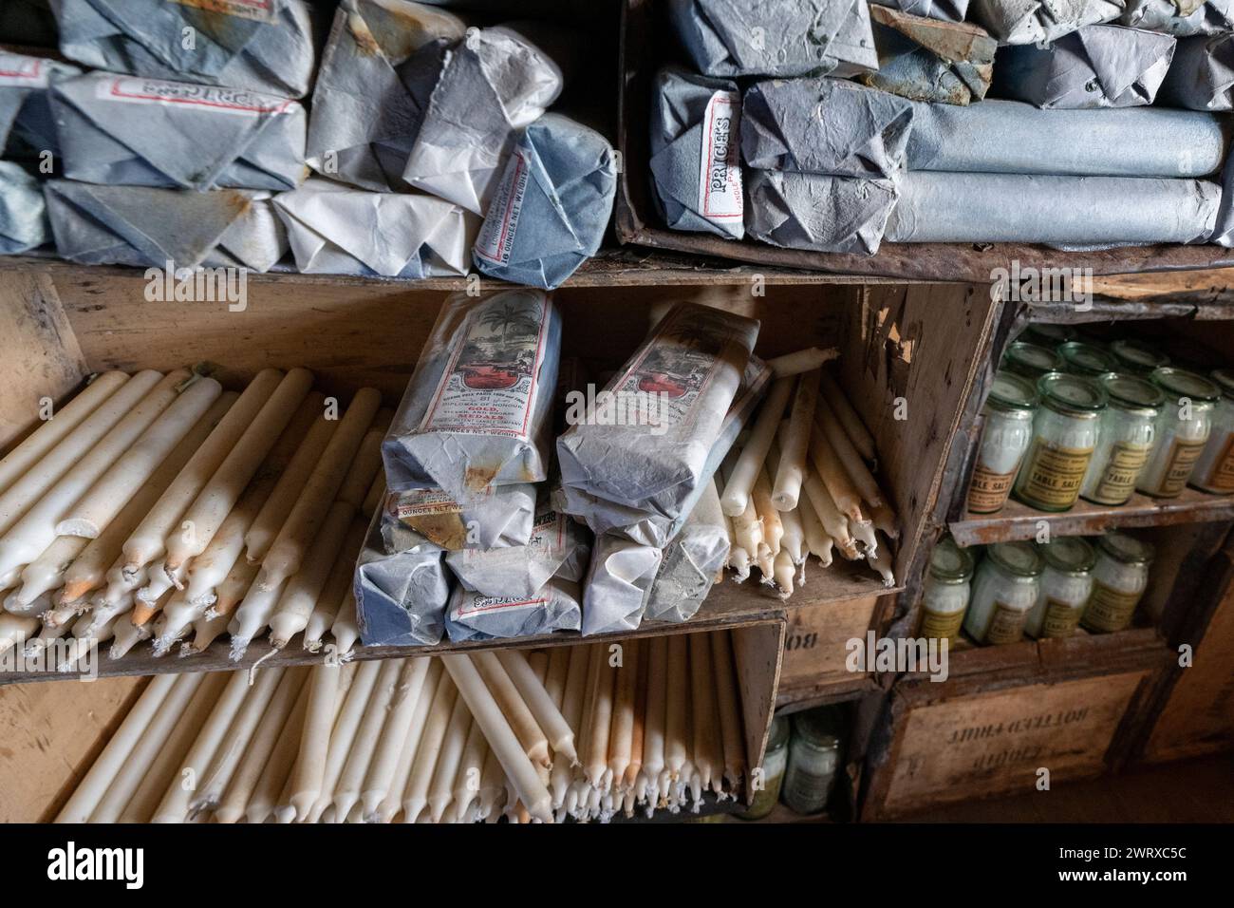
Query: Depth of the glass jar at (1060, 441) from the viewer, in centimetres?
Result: about 75.4 cm
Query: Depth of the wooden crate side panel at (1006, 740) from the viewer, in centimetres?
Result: about 95.1 cm
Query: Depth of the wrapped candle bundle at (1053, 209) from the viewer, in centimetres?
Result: about 57.0 cm
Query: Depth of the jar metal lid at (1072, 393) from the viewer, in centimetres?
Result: about 77.6 cm
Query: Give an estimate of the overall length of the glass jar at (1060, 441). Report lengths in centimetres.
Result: about 11.9 cm
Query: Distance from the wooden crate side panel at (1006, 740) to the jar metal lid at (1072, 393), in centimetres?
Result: about 40.3 cm
